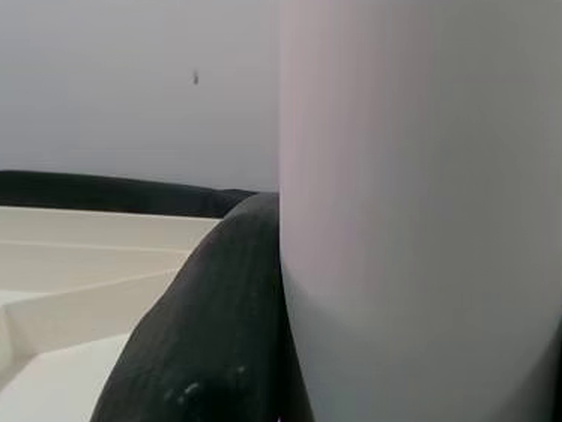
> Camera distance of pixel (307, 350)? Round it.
About 0.07 metres.
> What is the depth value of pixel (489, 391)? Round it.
About 0.06 metres.
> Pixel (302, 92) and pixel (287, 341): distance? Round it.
About 0.03 metres.
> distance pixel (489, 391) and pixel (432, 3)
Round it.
About 0.04 metres.
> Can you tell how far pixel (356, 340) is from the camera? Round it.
About 0.06 metres.
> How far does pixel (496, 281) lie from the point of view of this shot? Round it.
About 0.06 metres.
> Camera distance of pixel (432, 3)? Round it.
About 0.05 metres.
